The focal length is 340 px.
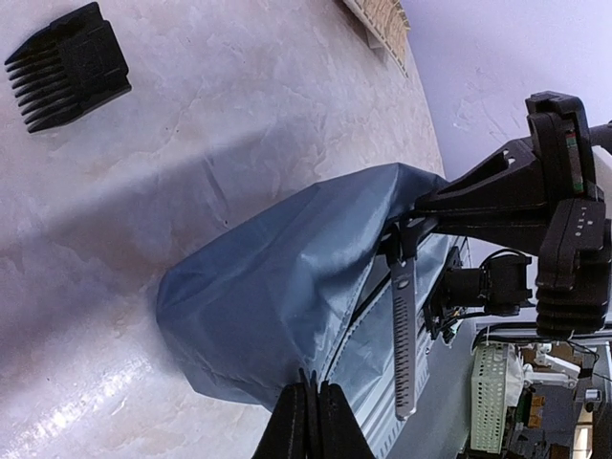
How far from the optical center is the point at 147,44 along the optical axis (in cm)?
15.8

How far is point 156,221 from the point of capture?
0.532 ft

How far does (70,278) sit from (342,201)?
13.4 centimetres

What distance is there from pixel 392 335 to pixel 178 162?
0.485ft

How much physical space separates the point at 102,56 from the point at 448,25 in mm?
631

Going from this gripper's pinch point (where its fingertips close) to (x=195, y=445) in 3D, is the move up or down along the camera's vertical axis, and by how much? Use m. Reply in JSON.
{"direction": "down", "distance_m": 0.074}

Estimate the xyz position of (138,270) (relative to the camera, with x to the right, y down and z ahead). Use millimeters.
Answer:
(-84, 20, 152)

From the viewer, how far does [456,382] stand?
578 mm

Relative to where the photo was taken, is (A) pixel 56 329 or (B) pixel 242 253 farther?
(B) pixel 242 253

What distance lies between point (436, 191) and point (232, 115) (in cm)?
13.5

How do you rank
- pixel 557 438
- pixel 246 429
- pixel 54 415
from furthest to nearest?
pixel 557 438 > pixel 246 429 > pixel 54 415

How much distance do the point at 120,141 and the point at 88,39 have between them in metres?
0.054

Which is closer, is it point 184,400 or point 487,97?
point 184,400

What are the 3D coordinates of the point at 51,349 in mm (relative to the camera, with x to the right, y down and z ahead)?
(-113, 52, 112)

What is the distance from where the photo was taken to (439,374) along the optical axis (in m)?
0.487

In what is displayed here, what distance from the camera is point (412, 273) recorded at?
17.2cm

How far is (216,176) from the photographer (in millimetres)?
194

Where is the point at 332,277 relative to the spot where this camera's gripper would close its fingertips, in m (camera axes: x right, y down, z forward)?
(0.008, -0.033, 0.030)

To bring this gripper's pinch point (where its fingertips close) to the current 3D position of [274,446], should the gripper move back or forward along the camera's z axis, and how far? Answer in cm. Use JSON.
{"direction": "back", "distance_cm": 3.2}

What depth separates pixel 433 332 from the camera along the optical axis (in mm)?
448

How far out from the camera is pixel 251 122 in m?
0.219

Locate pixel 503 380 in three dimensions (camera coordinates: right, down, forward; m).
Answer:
(0.425, 0.324, 0.597)

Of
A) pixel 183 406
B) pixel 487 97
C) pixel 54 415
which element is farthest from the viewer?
pixel 487 97

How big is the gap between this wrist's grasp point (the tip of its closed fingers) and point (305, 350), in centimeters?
1.5

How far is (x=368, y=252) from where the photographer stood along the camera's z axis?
0.148 meters

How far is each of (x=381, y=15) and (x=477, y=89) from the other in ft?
0.913
